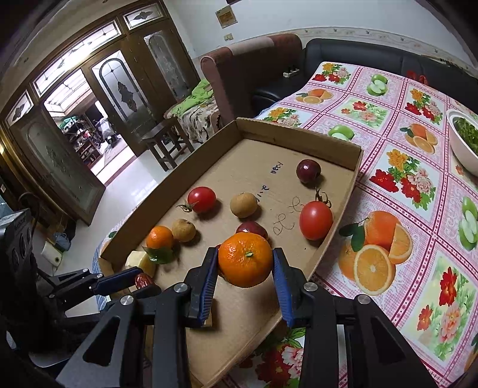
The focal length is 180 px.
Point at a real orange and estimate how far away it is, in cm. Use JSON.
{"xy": [246, 260], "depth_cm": 10.3}
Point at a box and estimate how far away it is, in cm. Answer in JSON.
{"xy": [254, 156], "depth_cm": 26.0}
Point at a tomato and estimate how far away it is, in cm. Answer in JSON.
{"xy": [316, 220], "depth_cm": 14.9}
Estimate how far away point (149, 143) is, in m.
1.628
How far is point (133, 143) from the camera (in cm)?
243.6
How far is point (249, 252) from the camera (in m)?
0.105
